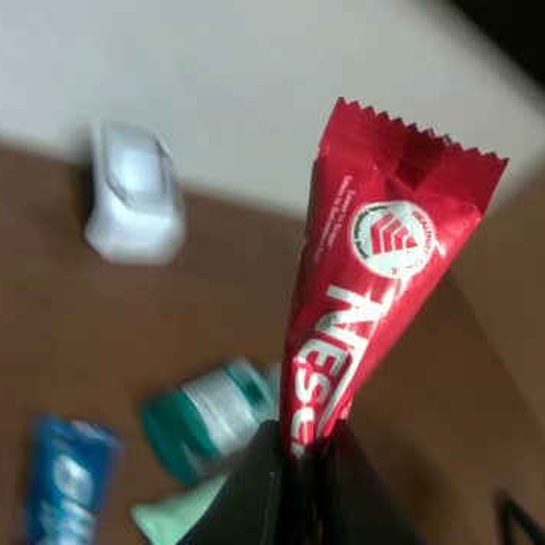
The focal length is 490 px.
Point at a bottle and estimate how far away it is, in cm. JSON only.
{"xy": [205, 417], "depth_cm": 45.8}
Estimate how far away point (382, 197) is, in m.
0.083
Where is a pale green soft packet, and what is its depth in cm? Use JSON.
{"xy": [167, 516], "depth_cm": 40.2}
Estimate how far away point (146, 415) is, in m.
0.460
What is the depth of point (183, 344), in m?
0.541
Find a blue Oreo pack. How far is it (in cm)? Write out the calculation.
Location: (76, 447)
Edges: (30, 478), (104, 488)
Apparent size = sqrt((104 - 30)**2 + (488 - 478)**2) = 75 px
Actual size ~ 5.4 cm
Distance = focal length * actual size / apparent size = 490 * 5.4 / 75 = 35.3 cm
